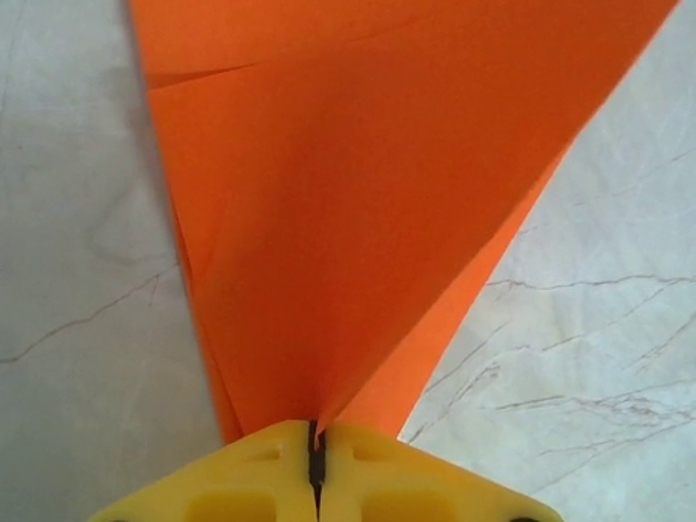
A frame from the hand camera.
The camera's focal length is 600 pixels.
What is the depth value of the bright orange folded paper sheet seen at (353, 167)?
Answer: Around 0.10 m
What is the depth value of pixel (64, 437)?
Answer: Around 0.08 m
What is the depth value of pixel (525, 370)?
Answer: Around 0.12 m
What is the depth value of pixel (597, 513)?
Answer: Around 0.13 m
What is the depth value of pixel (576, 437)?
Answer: Around 0.13 m
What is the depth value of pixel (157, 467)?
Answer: Around 0.09 m
